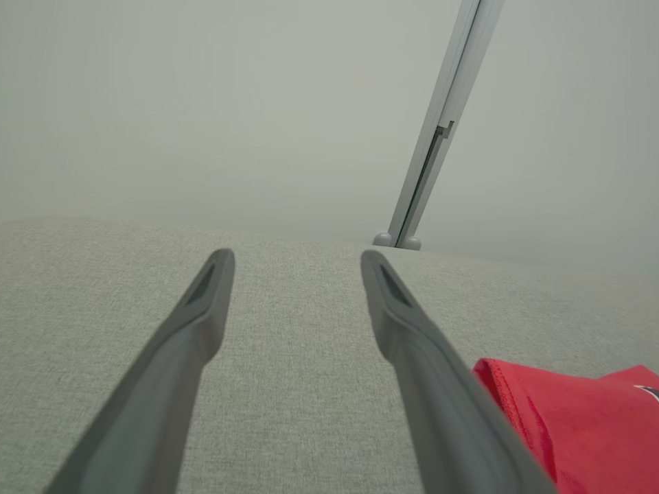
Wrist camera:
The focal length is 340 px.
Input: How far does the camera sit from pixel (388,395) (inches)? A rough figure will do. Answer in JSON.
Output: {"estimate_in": 10}
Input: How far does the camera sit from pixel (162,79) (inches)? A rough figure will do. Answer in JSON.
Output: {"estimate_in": 23}
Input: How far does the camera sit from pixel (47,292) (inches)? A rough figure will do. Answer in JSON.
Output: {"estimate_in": 11}
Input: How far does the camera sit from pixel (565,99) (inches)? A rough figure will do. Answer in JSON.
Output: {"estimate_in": 26}
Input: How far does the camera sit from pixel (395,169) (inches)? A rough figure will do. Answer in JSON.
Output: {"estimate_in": 28}
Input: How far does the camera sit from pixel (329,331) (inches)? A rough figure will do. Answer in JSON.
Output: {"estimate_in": 12}
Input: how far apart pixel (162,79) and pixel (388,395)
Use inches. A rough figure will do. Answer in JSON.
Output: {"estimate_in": 26}
